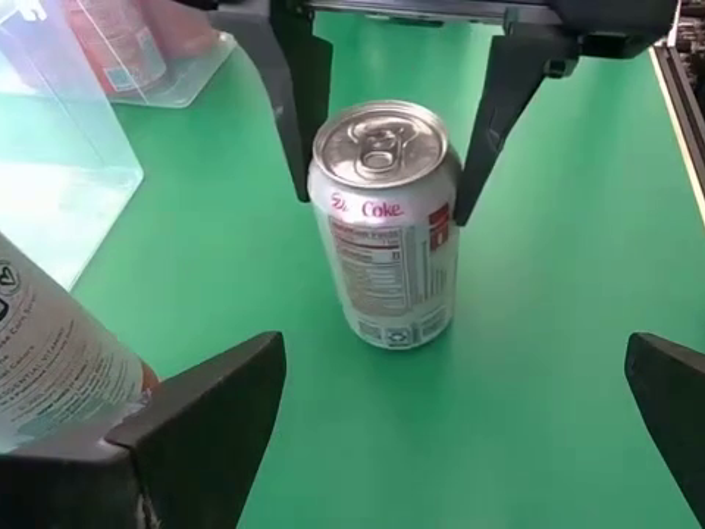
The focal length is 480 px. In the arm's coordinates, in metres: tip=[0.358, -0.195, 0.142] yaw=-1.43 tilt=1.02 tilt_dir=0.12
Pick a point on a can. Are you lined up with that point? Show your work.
Can: at (381, 221)
Going straight down, the gripper lands at: (429, 505)
Offset right in the image ≈ -0.022 m
Offset up in the image ≈ 0.079 m
Image right, in the arm's axes = (cos(yaw), sin(yaw)) = (cos(-1.43), sin(-1.43)) = (0.140, -0.990)
Image up, in the arm's axes = (-sin(yaw), cos(yaw)) = (0.990, 0.140)
Move = offset right * image right + offset up * image up = -0.022 * (0.140, -0.990) + 0.079 * (0.990, 0.140) = (0.075, 0.033) m
New position = tip + move = (0.358, -0.195) + (0.075, 0.033) = (0.433, -0.162) m
Distance to move = sqrt(0.075^2 + 0.033^2) = 0.082 m
Lined up (within 0.02 m)? 0.082 >= 0.02, so no
